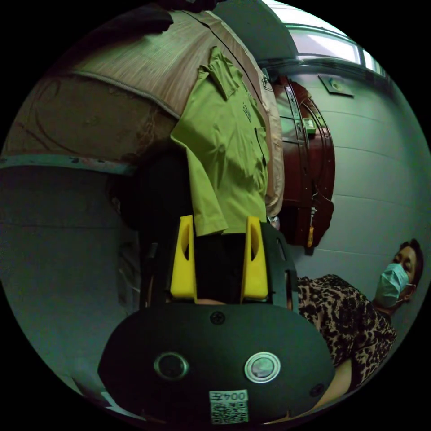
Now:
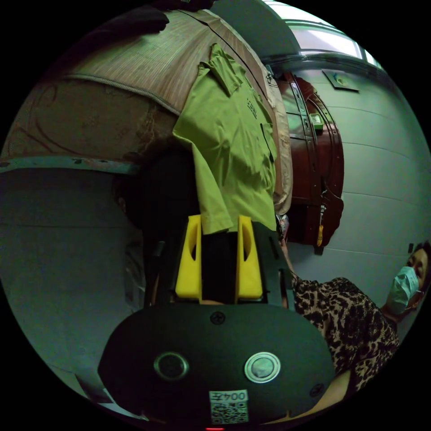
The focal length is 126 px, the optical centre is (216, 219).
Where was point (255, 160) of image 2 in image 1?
[249, 163]
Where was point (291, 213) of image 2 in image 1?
[282, 214]
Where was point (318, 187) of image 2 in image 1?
[309, 190]
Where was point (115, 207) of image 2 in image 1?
[108, 207]
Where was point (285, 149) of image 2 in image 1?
[278, 153]
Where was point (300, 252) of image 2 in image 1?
[290, 252]
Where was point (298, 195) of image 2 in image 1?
[289, 197]
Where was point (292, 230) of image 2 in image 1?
[283, 231]
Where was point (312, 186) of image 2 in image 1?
[303, 188]
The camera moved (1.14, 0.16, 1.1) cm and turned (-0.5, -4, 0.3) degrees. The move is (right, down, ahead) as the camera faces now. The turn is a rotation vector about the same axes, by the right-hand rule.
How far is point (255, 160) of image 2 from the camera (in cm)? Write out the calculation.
Same point in image 1: (249, 163)
Lens distortion: too large to triangulate
Depth: about 48.5 cm
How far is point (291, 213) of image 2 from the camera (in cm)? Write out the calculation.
Same point in image 1: (282, 214)
Lens distortion: too large to triangulate
Depth: about 120.2 cm
